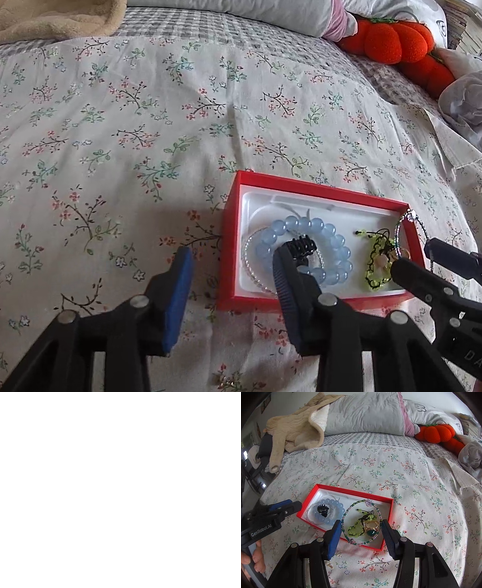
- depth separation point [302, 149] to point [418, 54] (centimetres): 21.4
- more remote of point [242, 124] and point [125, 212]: point [242, 124]
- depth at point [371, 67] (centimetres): 58.1
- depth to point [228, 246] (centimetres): 16.8
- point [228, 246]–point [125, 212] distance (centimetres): 9.7
